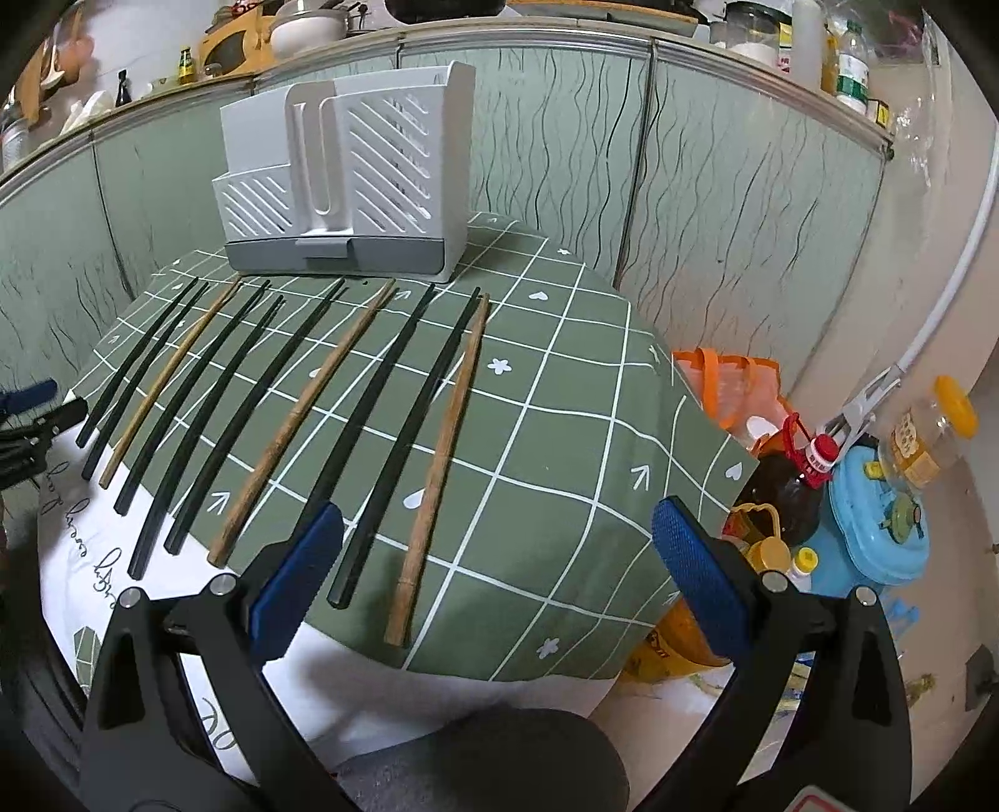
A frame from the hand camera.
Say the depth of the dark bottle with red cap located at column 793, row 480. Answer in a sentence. The distance between the lens and the dark bottle with red cap located at column 793, row 480 is 38.1 cm.
